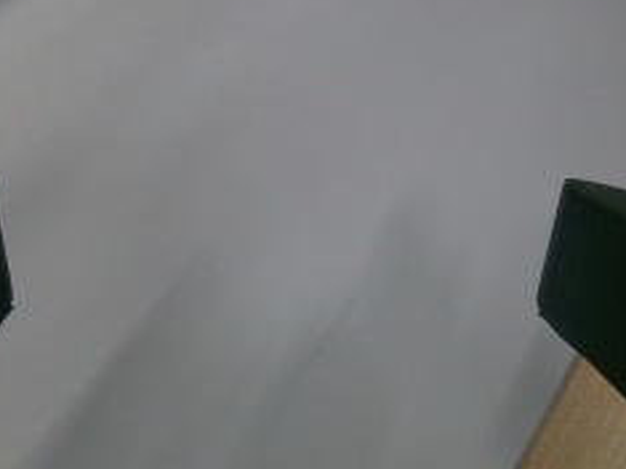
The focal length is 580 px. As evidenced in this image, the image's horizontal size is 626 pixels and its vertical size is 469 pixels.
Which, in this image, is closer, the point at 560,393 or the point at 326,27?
the point at 560,393

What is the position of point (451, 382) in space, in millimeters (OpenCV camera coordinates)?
(29, 32, 130)

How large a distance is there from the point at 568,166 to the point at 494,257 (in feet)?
0.118

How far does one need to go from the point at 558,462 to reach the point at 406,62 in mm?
110

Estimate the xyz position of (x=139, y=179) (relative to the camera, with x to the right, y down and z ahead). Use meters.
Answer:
(-0.046, -0.014, 0.147)

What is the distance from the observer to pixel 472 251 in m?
0.145

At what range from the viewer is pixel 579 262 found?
89mm

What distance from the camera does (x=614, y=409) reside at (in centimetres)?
14.1

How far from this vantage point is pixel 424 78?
17.1cm

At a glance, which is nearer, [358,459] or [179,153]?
[358,459]

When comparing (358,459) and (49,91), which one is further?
(49,91)

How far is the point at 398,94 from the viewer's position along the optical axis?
0.549 ft

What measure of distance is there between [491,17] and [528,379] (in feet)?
0.368

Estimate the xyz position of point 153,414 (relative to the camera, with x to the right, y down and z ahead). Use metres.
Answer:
(-0.034, 0.038, 0.120)

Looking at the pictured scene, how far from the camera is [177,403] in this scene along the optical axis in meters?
0.122

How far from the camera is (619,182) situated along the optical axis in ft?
0.521

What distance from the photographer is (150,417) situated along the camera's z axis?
0.120m

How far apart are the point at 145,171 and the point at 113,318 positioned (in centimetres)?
4.1

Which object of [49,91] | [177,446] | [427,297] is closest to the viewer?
[177,446]

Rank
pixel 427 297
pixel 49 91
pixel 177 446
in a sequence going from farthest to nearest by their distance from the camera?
pixel 49 91, pixel 427 297, pixel 177 446

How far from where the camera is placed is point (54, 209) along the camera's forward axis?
5.56 inches

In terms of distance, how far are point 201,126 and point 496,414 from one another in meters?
0.101

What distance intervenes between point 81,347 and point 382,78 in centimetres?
11.0
